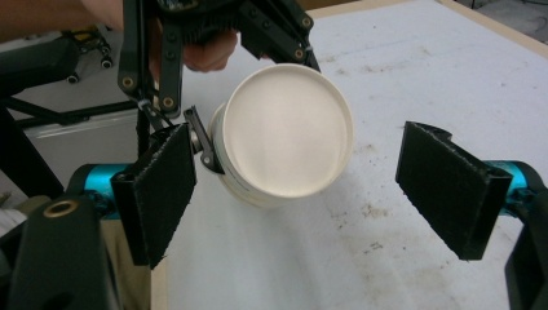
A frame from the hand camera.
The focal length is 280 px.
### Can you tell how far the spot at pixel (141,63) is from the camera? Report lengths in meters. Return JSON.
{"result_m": 0.141}

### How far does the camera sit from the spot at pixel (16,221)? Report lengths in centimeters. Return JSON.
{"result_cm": 31.3}

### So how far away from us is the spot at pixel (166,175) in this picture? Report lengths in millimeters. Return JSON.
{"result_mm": 81}

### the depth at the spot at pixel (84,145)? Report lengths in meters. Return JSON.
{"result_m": 1.277}

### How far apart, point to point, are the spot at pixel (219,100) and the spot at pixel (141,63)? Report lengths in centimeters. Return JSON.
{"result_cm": 22.2}

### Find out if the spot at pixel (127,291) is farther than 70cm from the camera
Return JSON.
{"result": false}

